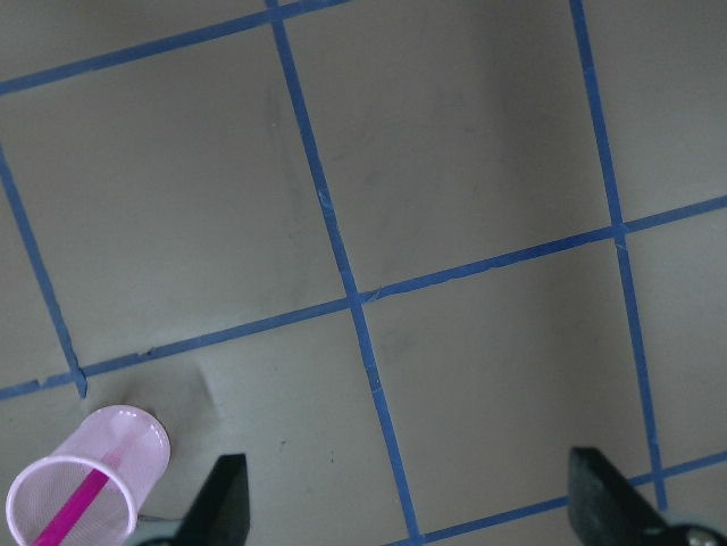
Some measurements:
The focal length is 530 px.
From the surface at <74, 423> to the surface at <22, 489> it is 3.7 inches.
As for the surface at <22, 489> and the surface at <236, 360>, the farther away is the surface at <236, 360>.
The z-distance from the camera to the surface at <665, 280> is 18.5 inches.
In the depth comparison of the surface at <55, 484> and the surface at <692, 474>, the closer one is the surface at <55, 484>.
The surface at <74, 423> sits 18.2 inches from the camera.
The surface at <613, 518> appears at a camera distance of 4.7 inches.
